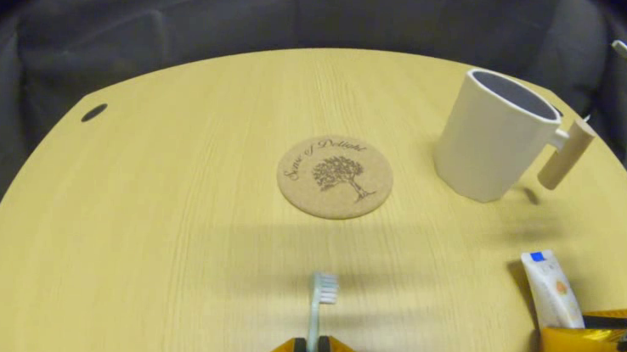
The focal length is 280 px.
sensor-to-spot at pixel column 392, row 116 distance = 300 mm
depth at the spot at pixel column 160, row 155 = 264 mm
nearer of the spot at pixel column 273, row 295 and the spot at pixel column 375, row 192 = the spot at pixel column 273, row 295
